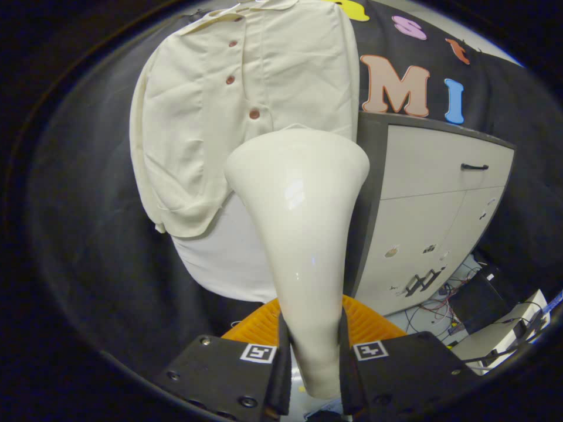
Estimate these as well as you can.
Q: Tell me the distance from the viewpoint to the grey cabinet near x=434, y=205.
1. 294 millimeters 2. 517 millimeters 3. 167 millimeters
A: 1
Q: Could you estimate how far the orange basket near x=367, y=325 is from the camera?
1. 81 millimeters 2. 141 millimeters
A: 1
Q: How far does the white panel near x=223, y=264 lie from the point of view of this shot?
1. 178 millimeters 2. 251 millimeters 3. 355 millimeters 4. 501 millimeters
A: 3
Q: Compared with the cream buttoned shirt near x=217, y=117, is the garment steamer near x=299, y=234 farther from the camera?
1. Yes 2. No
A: 2
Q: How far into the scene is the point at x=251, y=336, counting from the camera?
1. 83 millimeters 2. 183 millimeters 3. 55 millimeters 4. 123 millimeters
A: 1
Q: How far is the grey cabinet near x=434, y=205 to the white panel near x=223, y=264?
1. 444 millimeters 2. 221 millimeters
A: 1
